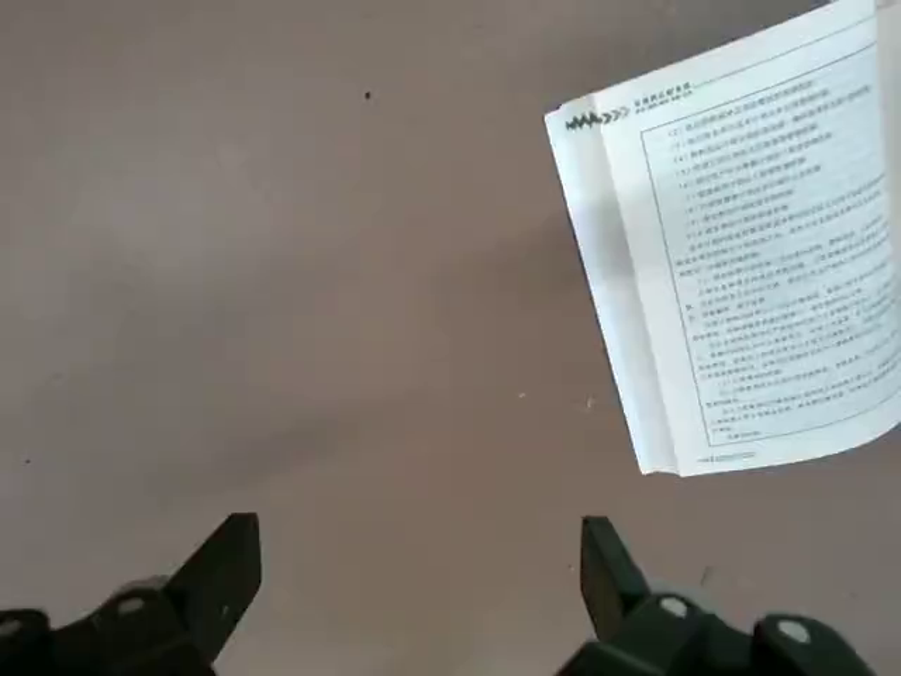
Question: Tool tip moves 3.4 in along its heading. Still short of the book afterwards? Answer in JSON.
Answer: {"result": true}

Question: Give the lateral move that would center the gripper on the book. In inches, please. Answer in JSON. Count right as positive.
Answer: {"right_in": 6.3}

Question: What's the end-effector-frame vertical offset between the gripper's line and the book? In inches, please. Answer in JSON. Use signs: + is up.
Answer: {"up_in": 2.9}

